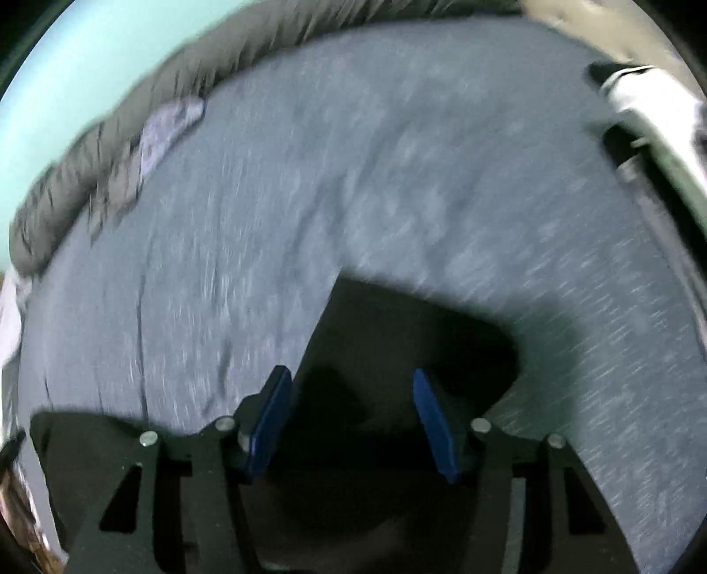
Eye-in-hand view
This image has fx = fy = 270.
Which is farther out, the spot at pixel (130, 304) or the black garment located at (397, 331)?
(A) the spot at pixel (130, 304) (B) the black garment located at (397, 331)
(A)
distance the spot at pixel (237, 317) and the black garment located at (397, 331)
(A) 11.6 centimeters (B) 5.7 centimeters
(A)
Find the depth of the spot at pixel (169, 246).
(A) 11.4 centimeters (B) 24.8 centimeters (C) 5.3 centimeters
(B)
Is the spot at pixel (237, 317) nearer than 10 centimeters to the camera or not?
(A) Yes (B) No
(B)
